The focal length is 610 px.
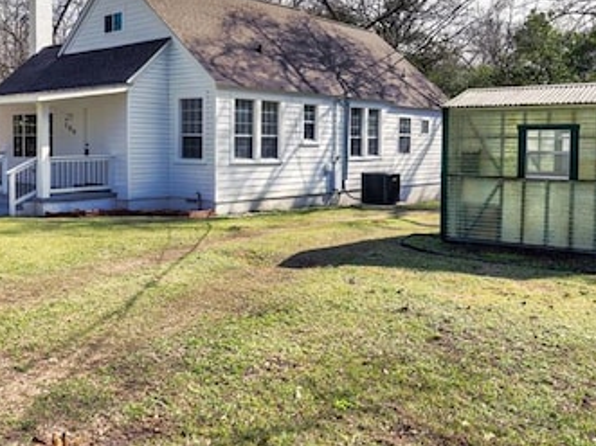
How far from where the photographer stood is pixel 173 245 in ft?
34.0

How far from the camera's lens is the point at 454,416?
14.2 feet

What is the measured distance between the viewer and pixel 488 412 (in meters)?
4.42

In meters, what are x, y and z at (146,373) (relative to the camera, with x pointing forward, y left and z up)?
(4.66, 1.17, -1.16)

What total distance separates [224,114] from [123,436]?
12.1 m

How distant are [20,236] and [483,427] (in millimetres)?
8859

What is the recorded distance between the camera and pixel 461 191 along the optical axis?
36.9ft

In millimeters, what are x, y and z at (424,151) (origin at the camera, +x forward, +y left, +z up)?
(23446, -4519, 2673)

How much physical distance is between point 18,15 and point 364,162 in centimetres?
2827

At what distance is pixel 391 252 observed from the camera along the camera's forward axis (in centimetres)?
1038

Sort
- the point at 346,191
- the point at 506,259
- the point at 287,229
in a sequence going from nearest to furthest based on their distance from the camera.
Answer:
the point at 506,259
the point at 287,229
the point at 346,191

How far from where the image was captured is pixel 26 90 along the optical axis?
1749cm

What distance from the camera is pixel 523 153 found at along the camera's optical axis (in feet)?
35.3

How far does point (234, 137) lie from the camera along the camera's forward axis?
15.5 metres

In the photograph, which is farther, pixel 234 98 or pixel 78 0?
pixel 78 0

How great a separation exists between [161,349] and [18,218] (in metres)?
9.61

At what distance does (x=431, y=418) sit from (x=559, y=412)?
90 centimetres

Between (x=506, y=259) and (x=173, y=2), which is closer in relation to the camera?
(x=506, y=259)

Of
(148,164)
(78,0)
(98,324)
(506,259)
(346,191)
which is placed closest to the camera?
(98,324)

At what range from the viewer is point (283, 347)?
5388 mm

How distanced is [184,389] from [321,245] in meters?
6.72

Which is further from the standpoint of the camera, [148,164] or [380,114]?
[380,114]

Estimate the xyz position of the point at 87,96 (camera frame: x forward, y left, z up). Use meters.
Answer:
(14.63, 5.32, 3.21)
